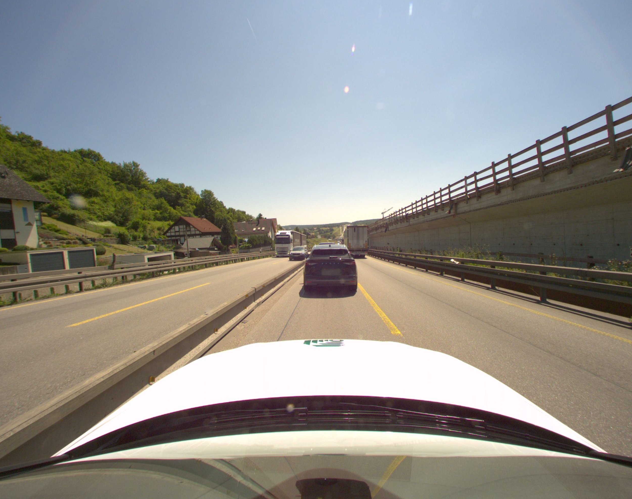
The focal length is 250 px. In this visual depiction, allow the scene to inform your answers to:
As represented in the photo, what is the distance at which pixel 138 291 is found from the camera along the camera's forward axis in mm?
9426

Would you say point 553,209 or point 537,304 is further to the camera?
point 553,209

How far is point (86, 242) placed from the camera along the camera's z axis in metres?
35.0

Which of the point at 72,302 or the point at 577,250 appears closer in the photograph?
the point at 72,302

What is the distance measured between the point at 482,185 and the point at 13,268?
1431 inches

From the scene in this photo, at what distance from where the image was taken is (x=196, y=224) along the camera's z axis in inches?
2399

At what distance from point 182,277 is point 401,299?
12.0 meters

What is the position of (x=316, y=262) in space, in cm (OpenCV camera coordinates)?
(4, 41, 759)

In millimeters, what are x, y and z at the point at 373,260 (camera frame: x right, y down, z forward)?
(5890, 1126, 24805)

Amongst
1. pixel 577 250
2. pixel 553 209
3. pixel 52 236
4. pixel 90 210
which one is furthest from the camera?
pixel 90 210

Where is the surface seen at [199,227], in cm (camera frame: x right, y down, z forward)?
(-2839, -541, 6079)

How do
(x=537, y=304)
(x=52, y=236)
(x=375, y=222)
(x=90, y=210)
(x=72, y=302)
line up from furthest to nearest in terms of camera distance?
(x=90, y=210)
(x=375, y=222)
(x=52, y=236)
(x=72, y=302)
(x=537, y=304)

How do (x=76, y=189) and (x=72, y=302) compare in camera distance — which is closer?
(x=72, y=302)

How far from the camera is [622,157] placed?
272 inches

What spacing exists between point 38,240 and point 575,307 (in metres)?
46.5

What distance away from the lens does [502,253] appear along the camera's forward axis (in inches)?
470

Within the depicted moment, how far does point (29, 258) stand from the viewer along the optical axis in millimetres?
22556

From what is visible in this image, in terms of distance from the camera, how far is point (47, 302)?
7.70 meters

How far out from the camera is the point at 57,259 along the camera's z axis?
972 inches

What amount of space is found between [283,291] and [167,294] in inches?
156

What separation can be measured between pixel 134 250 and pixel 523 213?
51.8m

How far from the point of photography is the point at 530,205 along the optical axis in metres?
11.1

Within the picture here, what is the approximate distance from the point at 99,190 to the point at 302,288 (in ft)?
249
